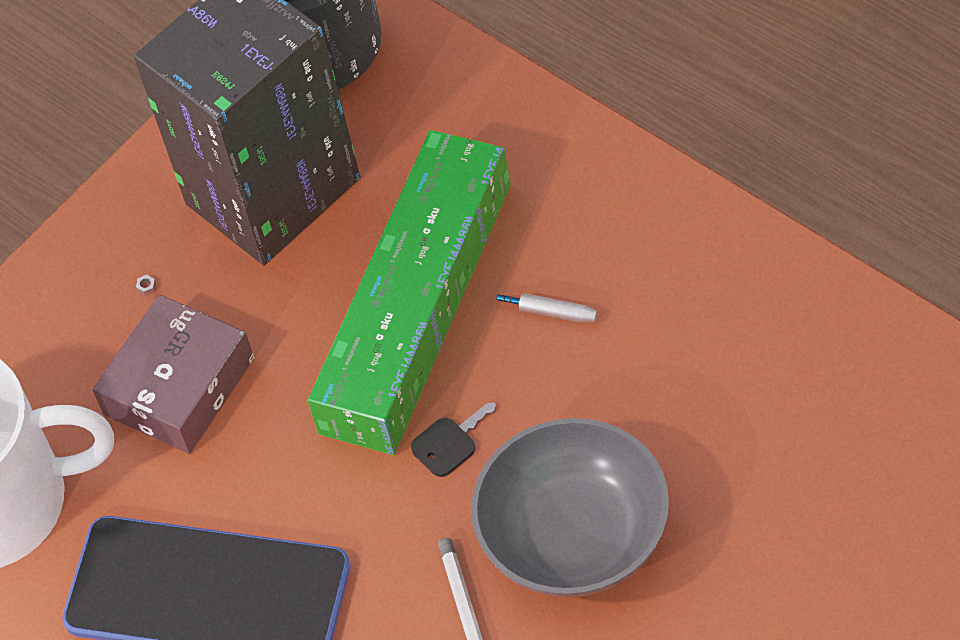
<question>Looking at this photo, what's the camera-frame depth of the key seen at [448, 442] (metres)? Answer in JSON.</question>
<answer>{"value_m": 1.57}</answer>
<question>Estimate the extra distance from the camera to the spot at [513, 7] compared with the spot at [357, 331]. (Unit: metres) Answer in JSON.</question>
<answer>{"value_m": 1.21}</answer>
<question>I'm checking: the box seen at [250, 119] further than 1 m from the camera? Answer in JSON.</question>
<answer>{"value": true}</answer>
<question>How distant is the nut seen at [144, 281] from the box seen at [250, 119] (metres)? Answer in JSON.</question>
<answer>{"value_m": 0.14}</answer>
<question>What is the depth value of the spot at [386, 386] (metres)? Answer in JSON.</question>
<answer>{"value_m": 1.55}</answer>
